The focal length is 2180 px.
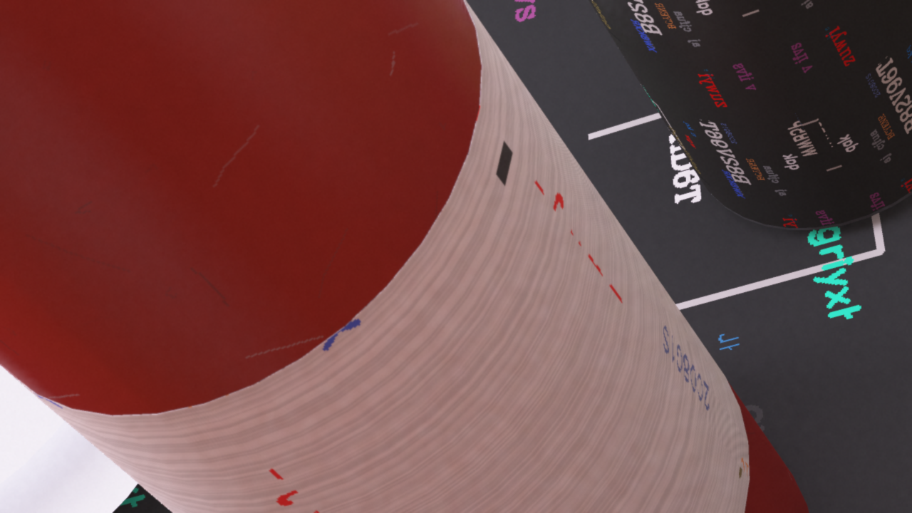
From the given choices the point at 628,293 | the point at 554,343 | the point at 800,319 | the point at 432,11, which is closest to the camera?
the point at 432,11

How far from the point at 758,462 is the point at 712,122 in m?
0.075

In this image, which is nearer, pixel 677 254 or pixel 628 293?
pixel 628 293

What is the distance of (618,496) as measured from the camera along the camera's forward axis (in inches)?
13.87

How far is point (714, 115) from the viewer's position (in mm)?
434

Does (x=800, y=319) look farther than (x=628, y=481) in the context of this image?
Yes

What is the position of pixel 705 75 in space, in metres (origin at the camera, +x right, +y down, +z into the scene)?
(0.048, -0.035, 0.422)

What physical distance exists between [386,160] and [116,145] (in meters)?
0.042

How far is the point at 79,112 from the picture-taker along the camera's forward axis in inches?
10.05

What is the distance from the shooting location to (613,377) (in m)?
0.344

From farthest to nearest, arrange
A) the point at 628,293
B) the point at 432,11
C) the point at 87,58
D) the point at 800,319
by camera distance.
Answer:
the point at 800,319, the point at 628,293, the point at 432,11, the point at 87,58

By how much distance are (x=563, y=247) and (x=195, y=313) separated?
2.65 inches

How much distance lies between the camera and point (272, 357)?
0.295 metres

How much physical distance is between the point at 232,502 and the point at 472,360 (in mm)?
43

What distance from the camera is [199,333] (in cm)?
28.8

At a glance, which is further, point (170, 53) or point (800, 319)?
point (800, 319)

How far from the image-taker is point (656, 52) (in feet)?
1.385

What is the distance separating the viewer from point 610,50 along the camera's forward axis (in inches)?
20.49

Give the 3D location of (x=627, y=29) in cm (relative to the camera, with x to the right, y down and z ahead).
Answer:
(3.3, -4.4, 42.1)

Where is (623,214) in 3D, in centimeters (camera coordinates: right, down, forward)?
(3.8, -0.9, 49.1)

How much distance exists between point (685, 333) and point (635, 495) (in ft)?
0.117

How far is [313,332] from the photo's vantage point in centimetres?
29.4

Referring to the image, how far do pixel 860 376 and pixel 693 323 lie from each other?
0.041 meters
